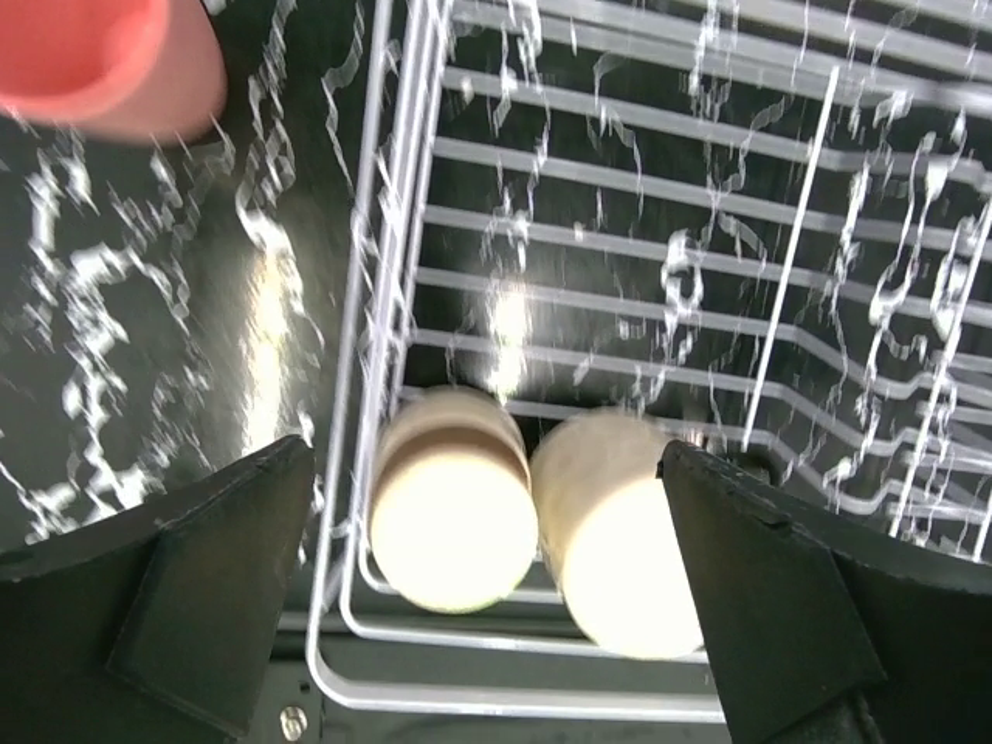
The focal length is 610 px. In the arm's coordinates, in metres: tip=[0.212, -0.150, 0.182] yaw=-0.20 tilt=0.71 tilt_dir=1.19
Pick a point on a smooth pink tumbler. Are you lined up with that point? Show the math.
Smooth pink tumbler: at (129, 70)
Going straight down, the gripper lands at: (444, 357)
Offset right in the image ~ -0.105 m
Offset up in the image ~ 0.105 m
Image right, in the arm's axes = (cos(yaw), sin(yaw)) = (cos(-0.20), sin(-0.20)) = (0.980, -0.199)
Image up, in the arm's axes = (-sin(yaw), cos(yaw)) = (0.199, 0.980)
Move = offset right * image right + offset up * image up = -0.105 * (0.980, -0.199) + 0.105 * (0.199, 0.980) = (-0.082, 0.124) m
Target = tip + move = (0.212, -0.150) + (-0.082, 0.124) = (0.130, -0.026) m
Length of the move = sqrt((-0.082)**2 + 0.124**2) = 0.149 m
Lined up (within 0.02 m)? 0.149 >= 0.02, so no
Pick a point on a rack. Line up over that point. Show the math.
Rack: at (803, 324)
Going straight down, the gripper lands at: (444, 357)
Offset right in the image ~ 0.206 m
Offset up in the image ~ 0.017 m
Image right, in the arm's axes = (cos(yaw), sin(yaw)) = (cos(-0.20), sin(-0.20)) = (0.980, -0.199)
Image up, in the arm's axes = (-sin(yaw), cos(yaw)) = (0.199, 0.980)
Move = offset right * image right + offset up * image up = 0.206 * (0.980, -0.199) + 0.017 * (0.199, 0.980) = (0.205, -0.024) m
Target = tip + move = (0.212, -0.150) + (0.205, -0.024) = (0.417, -0.174) m
Length of the move = sqrt(0.205**2 + (-0.024)**2) = 0.206 m
Already lined up (within 0.02 m)? 0.206 >= 0.02, so no
